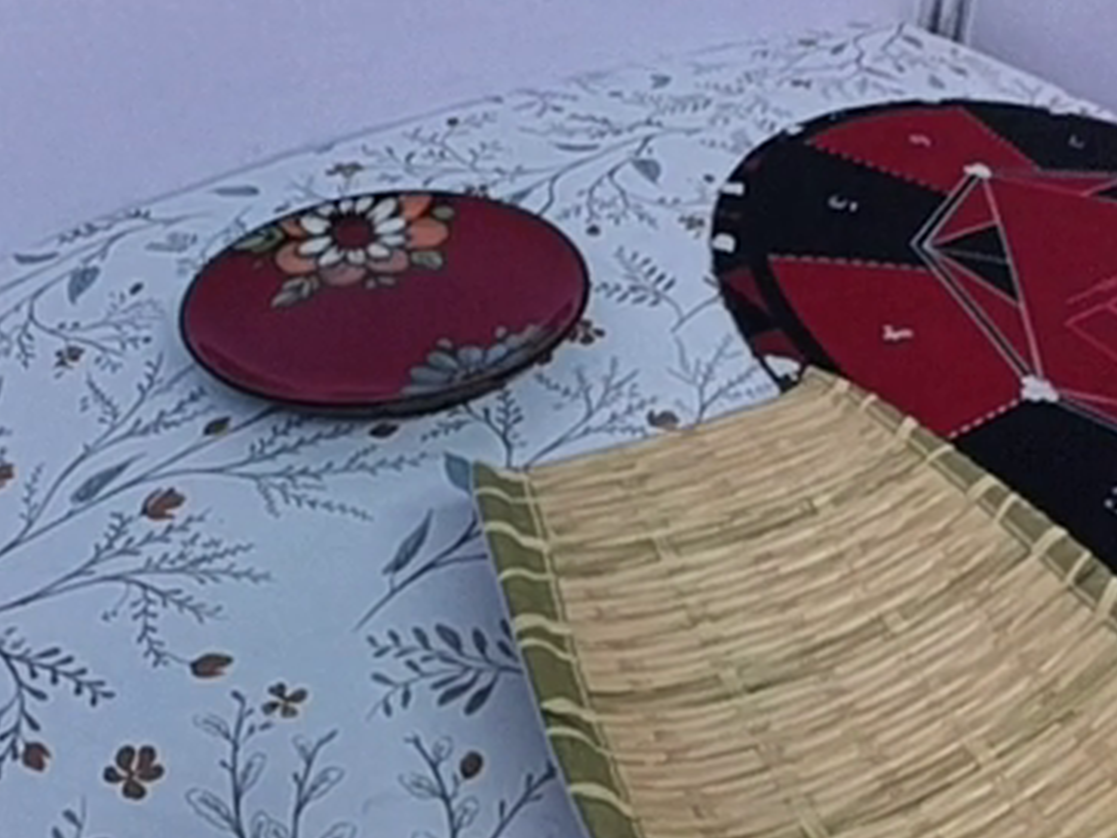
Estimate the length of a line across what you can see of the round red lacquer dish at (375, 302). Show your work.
Actual span ≈ 15.6 cm
Edges: (185, 302), (584, 302)
Apparent span = 584 − 185 = 399 px
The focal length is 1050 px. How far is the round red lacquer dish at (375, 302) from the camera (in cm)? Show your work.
Depth = focal length × actual span / apparent span = 1050 × 15.6 / 399 = 41.1 cm
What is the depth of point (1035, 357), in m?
0.383
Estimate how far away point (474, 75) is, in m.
0.560
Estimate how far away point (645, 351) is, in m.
0.390
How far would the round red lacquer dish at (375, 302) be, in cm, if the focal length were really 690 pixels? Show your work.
Depth = focal length × actual span / apparent span = 690 × 15.6 / 399 = 27.0 cm
